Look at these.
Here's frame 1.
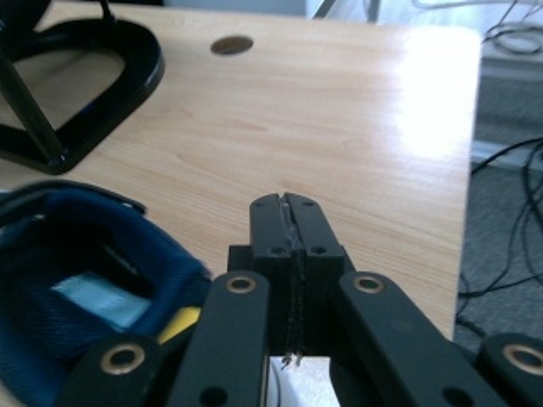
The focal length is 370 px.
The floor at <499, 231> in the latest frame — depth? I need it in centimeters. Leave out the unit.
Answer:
99.9
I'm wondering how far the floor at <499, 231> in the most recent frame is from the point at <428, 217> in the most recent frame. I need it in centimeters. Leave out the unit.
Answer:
91.3
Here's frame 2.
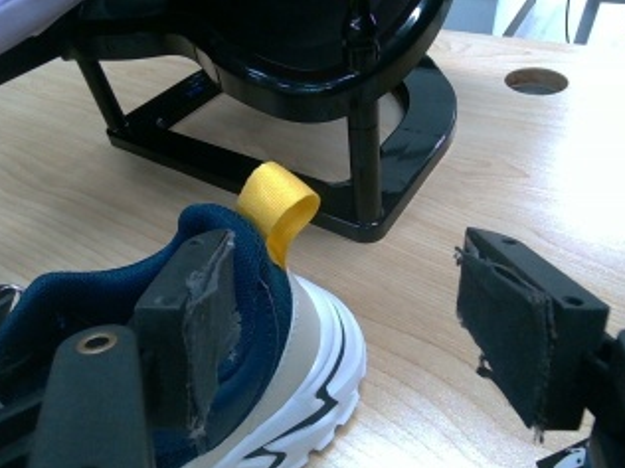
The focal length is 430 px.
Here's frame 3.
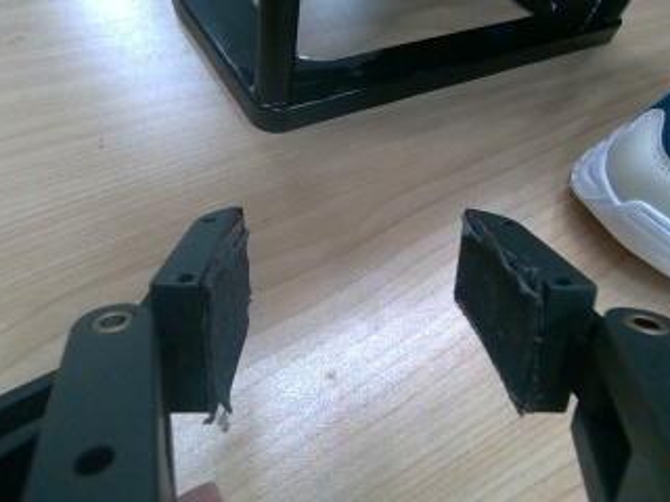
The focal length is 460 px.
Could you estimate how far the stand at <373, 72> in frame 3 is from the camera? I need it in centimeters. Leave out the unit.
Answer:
23.1
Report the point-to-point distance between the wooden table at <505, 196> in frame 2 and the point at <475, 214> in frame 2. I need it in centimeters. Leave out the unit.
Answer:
2.6
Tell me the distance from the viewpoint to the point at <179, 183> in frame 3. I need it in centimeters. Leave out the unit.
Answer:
18.8
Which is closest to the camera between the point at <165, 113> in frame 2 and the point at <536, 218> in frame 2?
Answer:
point at <536, 218> in frame 2
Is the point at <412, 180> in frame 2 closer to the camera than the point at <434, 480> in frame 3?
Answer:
No
